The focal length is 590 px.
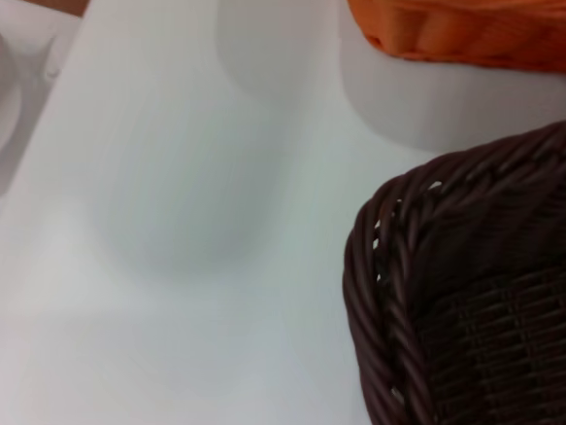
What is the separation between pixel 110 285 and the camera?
0.249 metres

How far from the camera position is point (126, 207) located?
25.6cm

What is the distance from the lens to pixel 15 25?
2.430 ft

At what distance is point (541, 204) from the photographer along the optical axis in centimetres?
19.1

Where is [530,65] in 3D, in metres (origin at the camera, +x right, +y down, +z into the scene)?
(0.109, -0.065, 0.261)

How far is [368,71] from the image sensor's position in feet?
0.895

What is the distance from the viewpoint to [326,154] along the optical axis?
26.4 cm

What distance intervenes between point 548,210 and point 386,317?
0.083m

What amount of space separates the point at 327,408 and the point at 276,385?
23mm

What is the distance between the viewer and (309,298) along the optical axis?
25.0cm

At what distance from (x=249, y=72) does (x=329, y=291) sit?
4.19 inches

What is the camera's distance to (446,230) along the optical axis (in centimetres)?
18.1

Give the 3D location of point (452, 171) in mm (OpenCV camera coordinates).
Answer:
(47, -11, 162)

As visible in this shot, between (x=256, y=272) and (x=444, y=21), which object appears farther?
(x=256, y=272)

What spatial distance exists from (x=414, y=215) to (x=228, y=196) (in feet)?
0.382

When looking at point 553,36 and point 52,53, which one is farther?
point 52,53

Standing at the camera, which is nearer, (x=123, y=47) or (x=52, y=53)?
(x=123, y=47)

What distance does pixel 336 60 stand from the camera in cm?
27.4

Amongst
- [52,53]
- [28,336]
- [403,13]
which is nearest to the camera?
[403,13]

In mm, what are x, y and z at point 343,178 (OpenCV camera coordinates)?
(27, -15, 262)

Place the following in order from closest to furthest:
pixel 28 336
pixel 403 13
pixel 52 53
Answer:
pixel 403 13 < pixel 28 336 < pixel 52 53

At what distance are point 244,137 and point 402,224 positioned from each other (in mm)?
123

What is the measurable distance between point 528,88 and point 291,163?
4.52 inches
